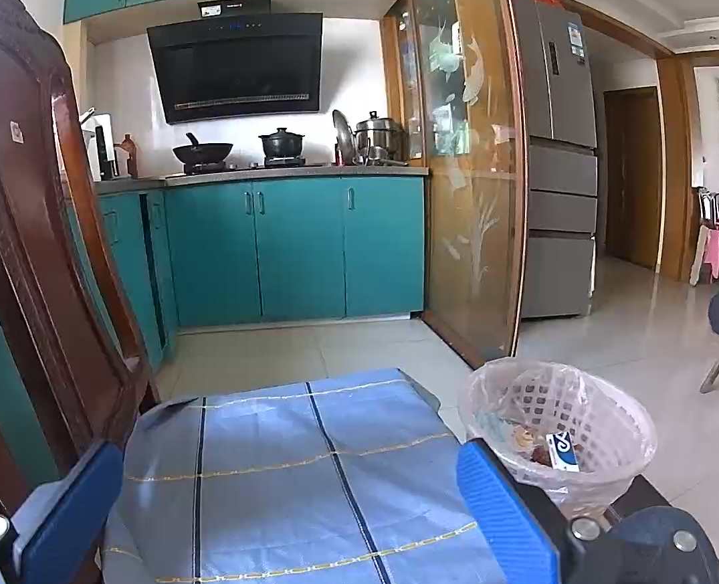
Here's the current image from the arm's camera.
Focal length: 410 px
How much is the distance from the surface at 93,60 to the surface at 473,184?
2.29 m
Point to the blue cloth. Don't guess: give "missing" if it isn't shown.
304,512
